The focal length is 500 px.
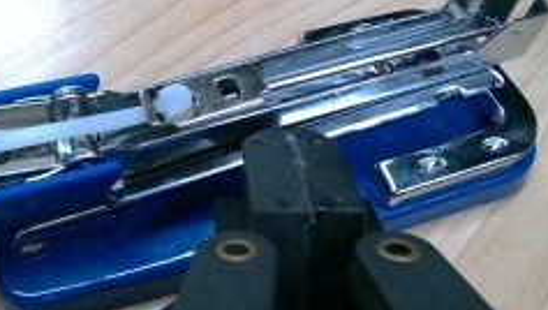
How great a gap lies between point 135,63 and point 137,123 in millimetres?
58

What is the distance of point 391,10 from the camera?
17.4 centimetres

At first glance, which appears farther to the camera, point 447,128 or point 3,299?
point 447,128

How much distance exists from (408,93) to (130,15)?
0.095 meters

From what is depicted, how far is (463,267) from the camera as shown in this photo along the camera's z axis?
4.74 inches

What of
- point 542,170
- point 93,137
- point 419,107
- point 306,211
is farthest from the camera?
point 542,170

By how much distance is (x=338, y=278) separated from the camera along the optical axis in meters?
0.072

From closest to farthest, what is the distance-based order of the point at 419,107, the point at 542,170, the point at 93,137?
the point at 93,137
the point at 419,107
the point at 542,170

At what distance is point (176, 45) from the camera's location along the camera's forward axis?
0.155 m

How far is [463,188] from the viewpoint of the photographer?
0.122 meters

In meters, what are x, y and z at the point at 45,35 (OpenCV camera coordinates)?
(-0.072, -0.037, 0.152)

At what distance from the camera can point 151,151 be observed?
0.316 feet

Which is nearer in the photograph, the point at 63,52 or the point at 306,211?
the point at 306,211

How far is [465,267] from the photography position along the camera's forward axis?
4.74 inches

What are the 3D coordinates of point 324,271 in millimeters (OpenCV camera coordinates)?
(7, 17, 72)

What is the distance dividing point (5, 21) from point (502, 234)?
157 millimetres

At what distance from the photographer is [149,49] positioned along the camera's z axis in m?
0.153

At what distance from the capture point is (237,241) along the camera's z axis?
0.066 meters

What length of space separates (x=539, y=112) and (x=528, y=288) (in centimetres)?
5.8

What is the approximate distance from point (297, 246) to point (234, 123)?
0.125ft

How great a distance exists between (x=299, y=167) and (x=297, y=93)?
0.031m

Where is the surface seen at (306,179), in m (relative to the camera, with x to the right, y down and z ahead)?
(0.005, 0.004, 0.076)

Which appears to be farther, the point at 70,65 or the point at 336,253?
the point at 70,65
